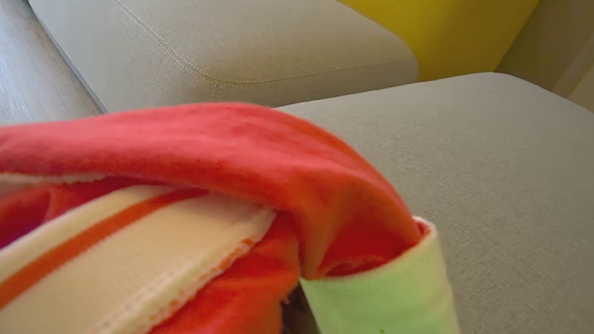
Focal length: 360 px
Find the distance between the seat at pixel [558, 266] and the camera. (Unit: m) 0.319
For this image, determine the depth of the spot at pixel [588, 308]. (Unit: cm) 28.7
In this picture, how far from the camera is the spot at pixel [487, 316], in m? 0.257
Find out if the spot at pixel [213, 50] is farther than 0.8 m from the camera No
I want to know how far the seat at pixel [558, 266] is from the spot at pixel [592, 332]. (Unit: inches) 2.5
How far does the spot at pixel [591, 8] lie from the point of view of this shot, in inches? 32.1
